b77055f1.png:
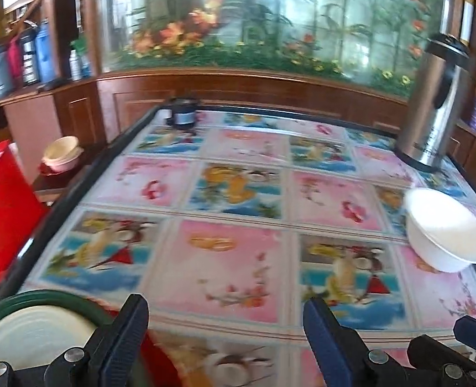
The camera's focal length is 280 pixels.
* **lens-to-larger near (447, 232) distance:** 34.4 cm
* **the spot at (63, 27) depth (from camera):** 110.2 cm
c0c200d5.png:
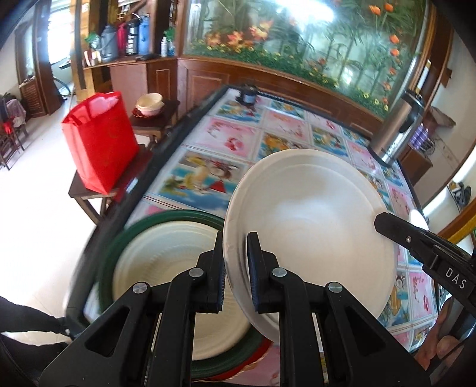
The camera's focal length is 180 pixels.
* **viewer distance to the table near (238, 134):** 42.8 cm
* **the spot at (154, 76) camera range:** 107.9 cm
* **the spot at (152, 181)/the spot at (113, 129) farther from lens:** the spot at (113, 129)
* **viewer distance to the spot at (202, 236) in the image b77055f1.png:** 32.6 cm
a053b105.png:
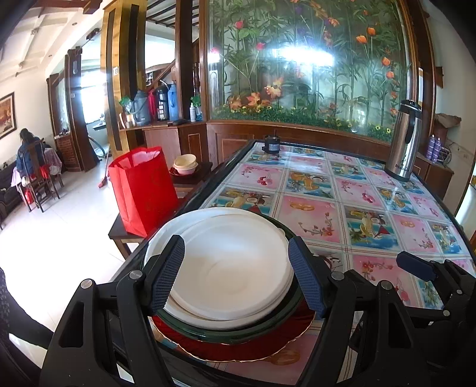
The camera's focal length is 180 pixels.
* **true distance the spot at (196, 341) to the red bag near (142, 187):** 56.3 cm
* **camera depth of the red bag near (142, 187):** 58.2 cm
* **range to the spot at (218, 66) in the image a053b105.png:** 124.8 cm
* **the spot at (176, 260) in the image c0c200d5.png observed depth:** 17.4 cm
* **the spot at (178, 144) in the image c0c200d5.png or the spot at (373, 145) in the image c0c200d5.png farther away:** the spot at (373, 145) in the image c0c200d5.png
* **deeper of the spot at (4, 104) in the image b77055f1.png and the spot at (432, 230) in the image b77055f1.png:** the spot at (4, 104) in the image b77055f1.png
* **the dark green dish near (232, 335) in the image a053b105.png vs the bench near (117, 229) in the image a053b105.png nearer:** the dark green dish
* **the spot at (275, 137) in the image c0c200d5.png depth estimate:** 44.9 cm
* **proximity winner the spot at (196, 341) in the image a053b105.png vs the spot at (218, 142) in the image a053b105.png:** the spot at (196, 341) in the image a053b105.png
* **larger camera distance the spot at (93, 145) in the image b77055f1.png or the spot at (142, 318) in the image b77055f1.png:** the spot at (93, 145) in the image b77055f1.png
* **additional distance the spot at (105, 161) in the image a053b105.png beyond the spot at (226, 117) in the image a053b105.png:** 150.2 cm
